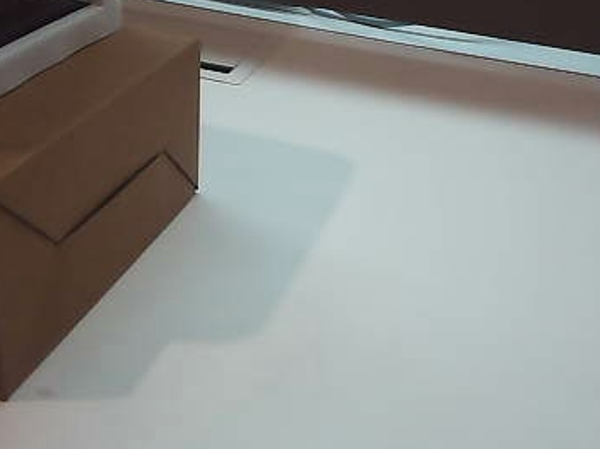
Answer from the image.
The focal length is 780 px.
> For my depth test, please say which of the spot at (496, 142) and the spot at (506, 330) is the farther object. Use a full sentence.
Of the spot at (496, 142) and the spot at (506, 330), the one sitting further away is the spot at (496, 142).
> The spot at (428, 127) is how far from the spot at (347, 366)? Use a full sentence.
Measured point to point, the spot at (347, 366) and the spot at (428, 127) are 24.9 cm apart.
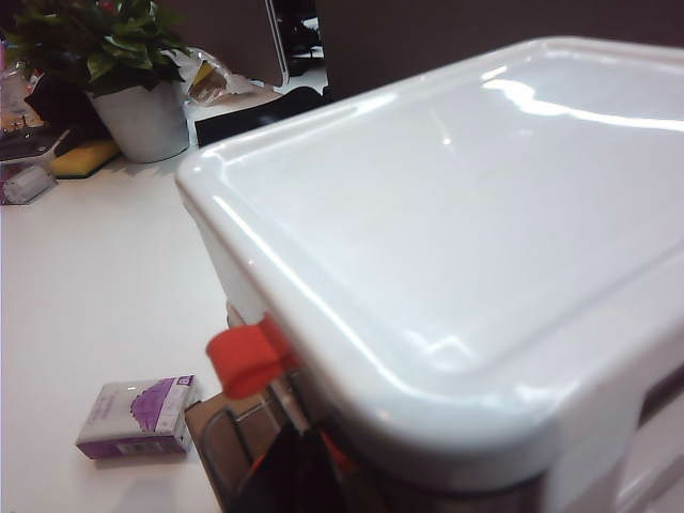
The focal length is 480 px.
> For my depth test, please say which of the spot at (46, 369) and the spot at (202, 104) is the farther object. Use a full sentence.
Of the spot at (46, 369) and the spot at (202, 104), the one sitting further away is the spot at (202, 104).
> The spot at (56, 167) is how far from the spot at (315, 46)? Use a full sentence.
Measured point to point, the spot at (315, 46) and the spot at (56, 167) are 80.4 cm apart.
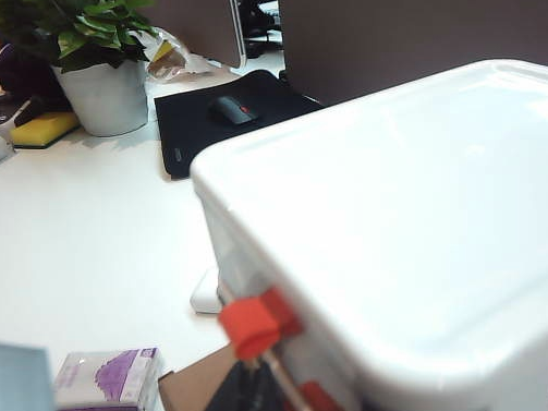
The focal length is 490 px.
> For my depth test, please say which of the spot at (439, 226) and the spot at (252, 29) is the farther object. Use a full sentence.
Of the spot at (439, 226) and the spot at (252, 29), the one sitting further away is the spot at (252, 29).
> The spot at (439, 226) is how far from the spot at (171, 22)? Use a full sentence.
Measured point to point, the spot at (171, 22) and the spot at (439, 226) are 141.8 cm apart.
